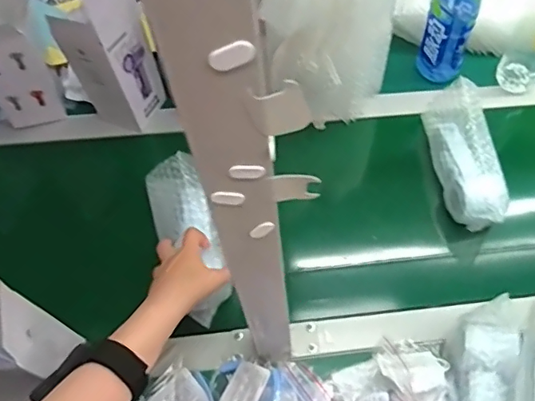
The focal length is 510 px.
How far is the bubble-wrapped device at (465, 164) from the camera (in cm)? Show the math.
Edges: (445, 88), (486, 228)
True size ≈ 19.8 cm
Apparent size = √((486 − 445)² + (228 − 88)²) = 146 px
Depth = focal length × true size / apparent size = 510 × 19.8 / 146 = 69.2 cm
